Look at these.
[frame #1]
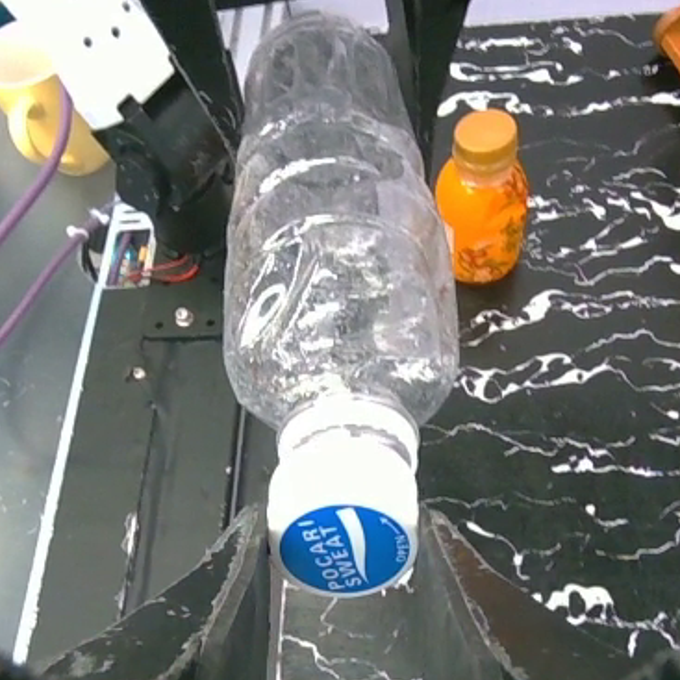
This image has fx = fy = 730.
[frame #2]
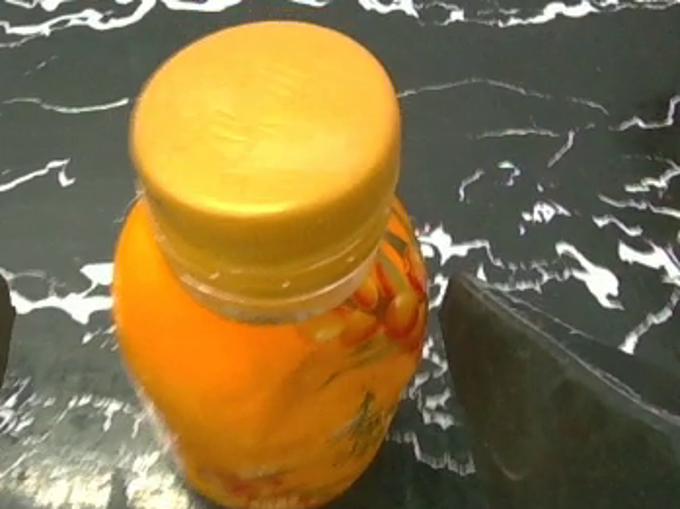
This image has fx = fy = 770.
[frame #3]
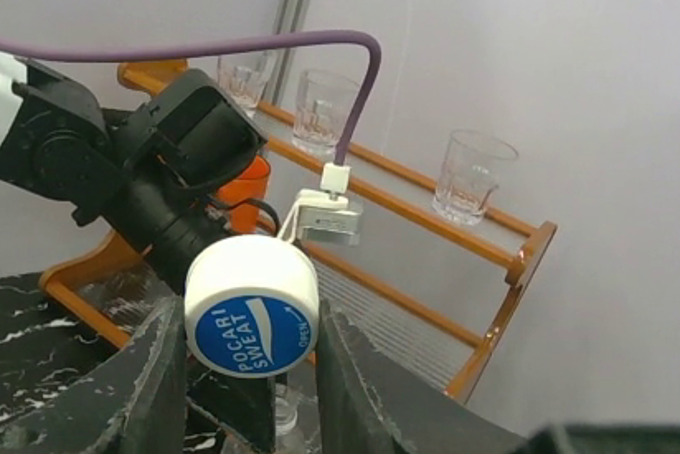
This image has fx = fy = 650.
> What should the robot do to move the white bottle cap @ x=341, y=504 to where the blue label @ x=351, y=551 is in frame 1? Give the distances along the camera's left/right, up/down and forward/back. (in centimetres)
right: 0.2 cm, down: 0.9 cm and forward: 0.5 cm
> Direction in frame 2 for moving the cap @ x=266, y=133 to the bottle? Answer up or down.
down
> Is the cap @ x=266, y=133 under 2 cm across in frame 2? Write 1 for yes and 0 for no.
0
